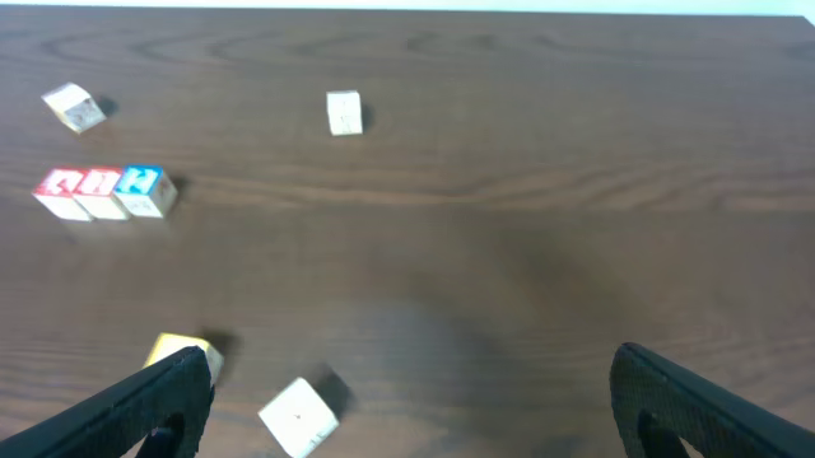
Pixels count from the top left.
I'm curious how wide the white block at [344, 99] is. In centimetres, please.
=> approximately 3.1 cm
What depth does the camera see the white block at [344, 99] at? In centimetres, please.
=> approximately 39.6 cm
